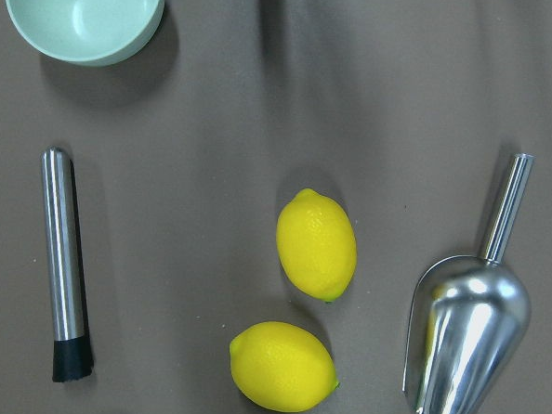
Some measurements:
**Question:** Tell me how far into the scene the spot at pixel (81, 407) sits, measured from the camera.
**Answer:** Depth: 15.4 inches.

**Question:** how far away is the spot at pixel (136, 263) from the spot at pixel (212, 28)
**Answer:** 9.1 inches or so.

**Question:** Estimate how far from the lens the spot at pixel (59, 373) is.
**Answer:** It's about 14.5 inches away.

**Question:** Estimate how far from the lens the spot at pixel (17, 409) is.
**Answer:** Close to 15.5 inches.

**Question:** What is the distance between the camera and the spot at pixel (183, 151)?
**Answer:** 15.7 inches from the camera.

**Question:** Give me the range from the camera to the spot at pixel (212, 28).
**Answer:** 16.0 inches.

